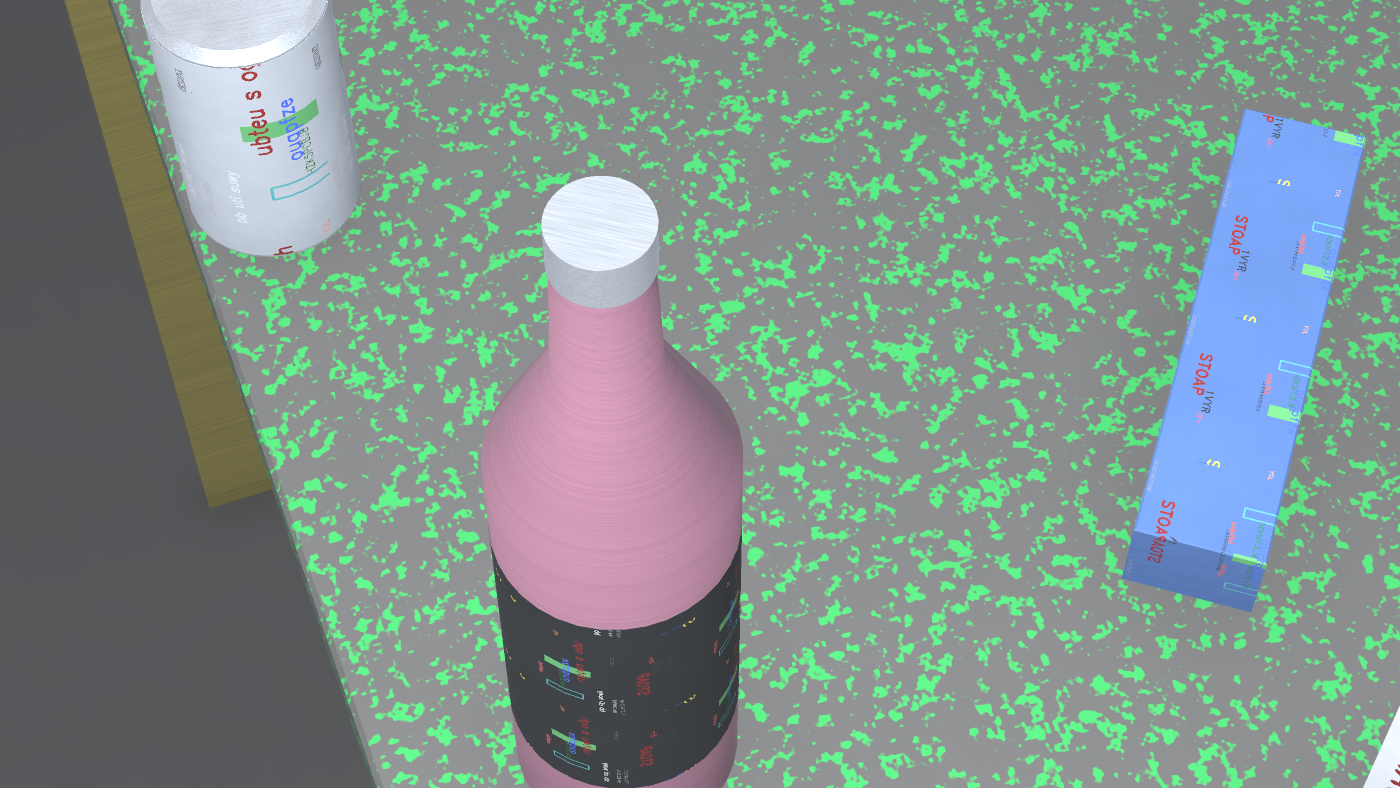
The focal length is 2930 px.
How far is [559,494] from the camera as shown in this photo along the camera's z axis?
0.82 meters

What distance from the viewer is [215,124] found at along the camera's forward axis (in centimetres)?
104.1

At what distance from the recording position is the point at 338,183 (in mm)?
1095

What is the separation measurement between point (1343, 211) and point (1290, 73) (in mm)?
100

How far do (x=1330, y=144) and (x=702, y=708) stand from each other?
0.35 m

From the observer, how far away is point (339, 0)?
1180 mm

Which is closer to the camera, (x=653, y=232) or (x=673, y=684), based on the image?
(x=653, y=232)

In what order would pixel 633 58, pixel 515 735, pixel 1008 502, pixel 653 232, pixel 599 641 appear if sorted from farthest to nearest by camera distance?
pixel 633 58 > pixel 1008 502 > pixel 515 735 > pixel 599 641 > pixel 653 232

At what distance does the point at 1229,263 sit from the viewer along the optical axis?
106.7cm

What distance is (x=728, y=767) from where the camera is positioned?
991mm

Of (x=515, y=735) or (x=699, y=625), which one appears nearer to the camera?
(x=699, y=625)

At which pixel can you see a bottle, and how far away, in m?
[615,522], 0.819 m

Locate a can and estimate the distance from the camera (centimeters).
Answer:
[257, 118], 103.7 centimeters

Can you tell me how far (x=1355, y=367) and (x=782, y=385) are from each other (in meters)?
0.21

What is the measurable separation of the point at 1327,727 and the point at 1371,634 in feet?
0.13

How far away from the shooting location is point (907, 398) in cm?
107.9

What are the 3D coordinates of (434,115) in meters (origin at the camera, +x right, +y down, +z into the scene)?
(-0.104, -0.109, 1.149)

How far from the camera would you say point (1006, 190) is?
1129mm

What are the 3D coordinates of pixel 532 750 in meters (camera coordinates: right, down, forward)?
(-0.055, 0.117, 0.961)
